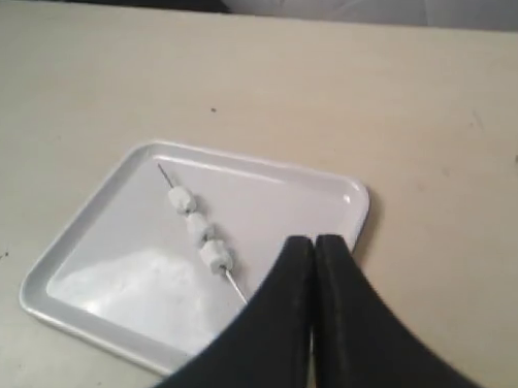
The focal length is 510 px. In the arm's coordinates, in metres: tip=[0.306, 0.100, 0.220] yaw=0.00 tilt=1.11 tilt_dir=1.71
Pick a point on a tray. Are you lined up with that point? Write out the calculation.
Tray: pixel (123, 282)
Where the gripper would land if it went straight down: below the picture
Offset right in the picture ≈ -0.222 m
Offset up in the picture ≈ 0.138 m
Picture right, in the arm's axes = (cos(yaw), sin(yaw)) = (cos(0.00), sin(0.00)) = (1.000, 0.000)
Picture up, in the arm's axes = (-sin(yaw), cos(yaw)) = (0.000, 1.000)
Move = offset right × picture right + offset up × picture up = -0.222 × (1.000, 0.000) + 0.138 × (0.000, 1.000) = (-0.222, 0.138) m
Goal = tip + move = (0.306, 0.100) + (-0.222, 0.138) = (0.084, 0.238) m
Length of the move = √((-0.222)² + 0.138²) = 0.261 m
Lined up (within 0.02 m)? 0.261 ≥ 0.02, so no
